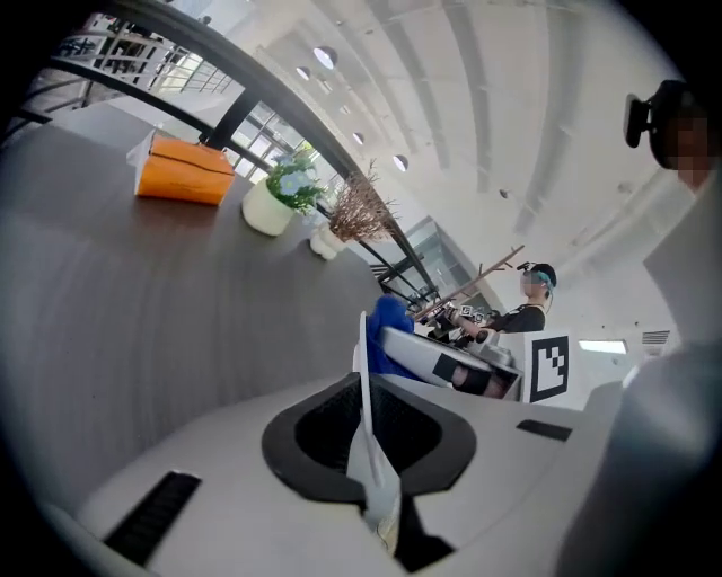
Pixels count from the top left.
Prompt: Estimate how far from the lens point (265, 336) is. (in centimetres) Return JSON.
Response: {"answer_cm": 21.6}

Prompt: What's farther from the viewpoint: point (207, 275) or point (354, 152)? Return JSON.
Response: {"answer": "point (354, 152)"}

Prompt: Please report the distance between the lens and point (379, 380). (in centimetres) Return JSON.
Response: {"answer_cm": 9.6}

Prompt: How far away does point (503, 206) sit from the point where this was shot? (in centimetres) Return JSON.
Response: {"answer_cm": 319.1}

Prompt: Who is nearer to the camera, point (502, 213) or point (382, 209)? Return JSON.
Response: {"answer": "point (382, 209)"}

